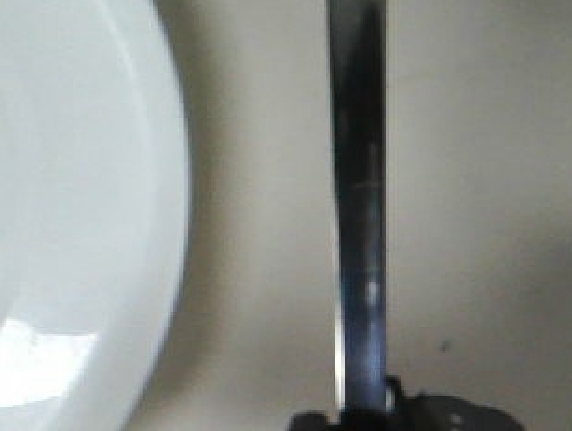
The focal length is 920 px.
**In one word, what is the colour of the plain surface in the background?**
Beige

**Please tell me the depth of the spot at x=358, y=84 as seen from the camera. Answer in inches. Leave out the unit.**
3.5

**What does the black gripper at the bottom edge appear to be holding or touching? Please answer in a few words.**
A slim, shiny silver bar or handle

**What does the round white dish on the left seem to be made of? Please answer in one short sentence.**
It seems to be made of glazed ceramic or a similar glossy material.

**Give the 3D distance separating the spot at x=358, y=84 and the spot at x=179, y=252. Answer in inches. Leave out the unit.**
3.5

